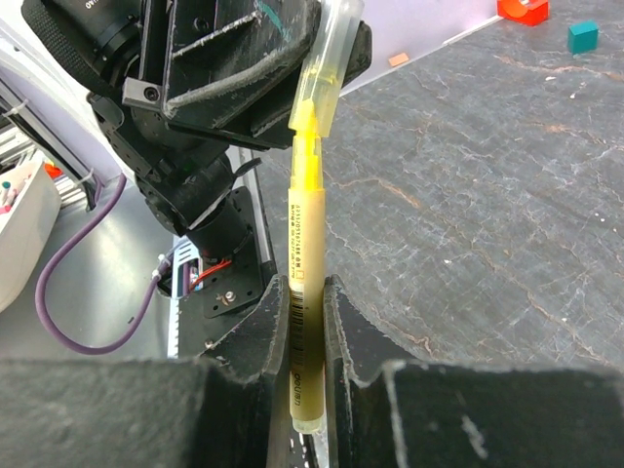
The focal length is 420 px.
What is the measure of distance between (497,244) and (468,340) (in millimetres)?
98

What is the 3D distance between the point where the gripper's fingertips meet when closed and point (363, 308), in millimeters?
245

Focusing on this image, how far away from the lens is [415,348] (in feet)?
1.117

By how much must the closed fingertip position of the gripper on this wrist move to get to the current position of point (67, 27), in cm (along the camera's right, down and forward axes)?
(-13.4, -13.1, 8.2)

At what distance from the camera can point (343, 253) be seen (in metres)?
0.438

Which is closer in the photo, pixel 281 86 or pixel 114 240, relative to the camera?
pixel 281 86

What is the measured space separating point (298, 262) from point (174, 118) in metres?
0.082

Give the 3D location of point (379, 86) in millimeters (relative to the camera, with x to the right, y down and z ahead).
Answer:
(101, -221, 629)

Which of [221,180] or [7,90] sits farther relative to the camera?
[7,90]

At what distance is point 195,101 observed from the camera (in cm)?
15.3

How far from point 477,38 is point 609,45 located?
0.175 m

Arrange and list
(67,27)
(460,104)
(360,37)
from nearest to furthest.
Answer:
1. (360,37)
2. (67,27)
3. (460,104)

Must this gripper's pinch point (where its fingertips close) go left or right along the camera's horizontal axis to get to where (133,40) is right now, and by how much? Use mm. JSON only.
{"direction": "left", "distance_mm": 100}

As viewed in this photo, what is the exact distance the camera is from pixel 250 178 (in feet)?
1.937

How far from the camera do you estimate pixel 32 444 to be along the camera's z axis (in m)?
0.031

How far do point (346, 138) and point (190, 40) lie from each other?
0.418 metres

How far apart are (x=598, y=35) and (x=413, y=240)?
1.219 feet

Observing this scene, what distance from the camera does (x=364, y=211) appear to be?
1.533 feet

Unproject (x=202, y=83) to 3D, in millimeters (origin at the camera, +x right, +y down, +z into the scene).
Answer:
(-43, -59, 166)

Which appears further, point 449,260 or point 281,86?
point 449,260

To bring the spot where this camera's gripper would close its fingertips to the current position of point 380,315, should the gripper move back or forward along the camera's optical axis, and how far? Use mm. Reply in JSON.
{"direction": "forward", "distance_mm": 223}

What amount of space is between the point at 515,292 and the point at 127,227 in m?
0.533

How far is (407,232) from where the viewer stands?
423 millimetres

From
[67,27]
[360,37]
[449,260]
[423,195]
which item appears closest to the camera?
[360,37]

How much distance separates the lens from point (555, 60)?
1.682 ft

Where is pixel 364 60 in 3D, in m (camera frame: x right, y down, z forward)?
(0.015, -0.050, 0.122)

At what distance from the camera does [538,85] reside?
0.496m
